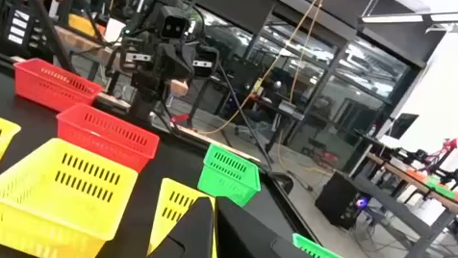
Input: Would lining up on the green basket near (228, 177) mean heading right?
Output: Yes
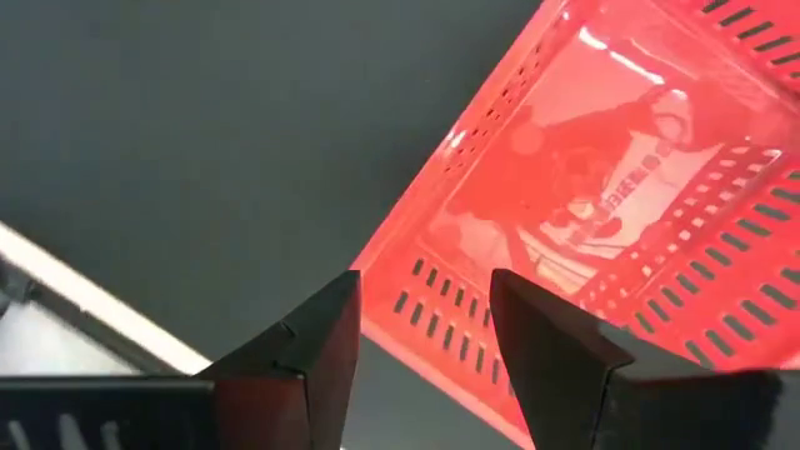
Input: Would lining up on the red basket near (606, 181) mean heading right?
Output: Yes
